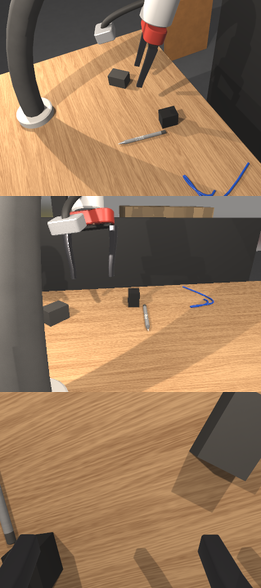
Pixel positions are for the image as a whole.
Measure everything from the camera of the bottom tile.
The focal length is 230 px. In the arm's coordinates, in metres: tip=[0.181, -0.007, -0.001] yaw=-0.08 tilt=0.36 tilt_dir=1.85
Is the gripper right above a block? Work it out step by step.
Block: pixel (238, 431)
Spot straight below the gripper: (131, 493)
Error right in the image ≈ 0.067 m
Error up in the image ≈ 0.053 m
Image right, in the arm's axes = (cos(yaw), sin(yaw)) = (cos(-0.08), sin(-0.08)) = (0.997, -0.080)
Image up, in the arm's axes = (-sin(yaw), cos(yaw)) = (0.080, 0.997)
Move = error right × image right + error up × image up = 0.067 × (0.997, -0.080) + 0.053 × (0.080, 0.997) = (0.071, 0.047) m
Goal = tip + move = (0.181, -0.007) + (0.071, 0.047) = (0.252, 0.040) m
Length of the move = √(0.071² + 0.047²) = 0.085 m
Lined up (within 0.02 m)? 0.085 ≥ 0.02, so no
